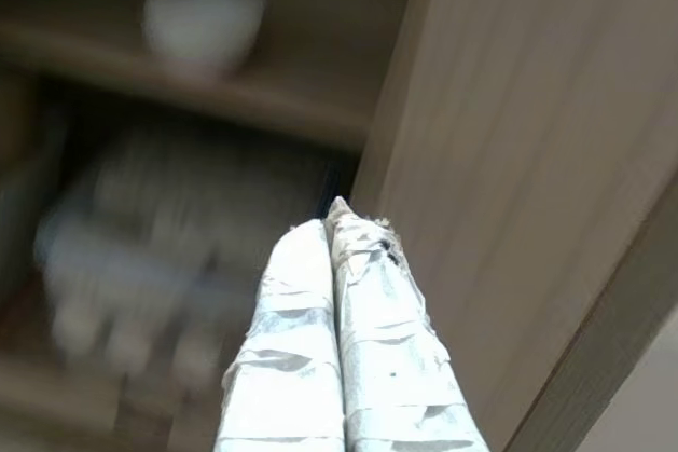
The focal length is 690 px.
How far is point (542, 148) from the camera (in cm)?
41.0
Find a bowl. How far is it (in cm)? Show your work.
Position in the image: (201, 17)
Edges: (144, 14), (256, 33)
Apparent span = √((256 − 144)² + (33 − 14)²) = 114 px
True span ≈ 11.2 cm
Depth = focal length × true span / apparent span = 690 × 11.2 / 114 = 67.8 cm
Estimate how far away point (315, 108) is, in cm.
68.6
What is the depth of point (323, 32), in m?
0.879
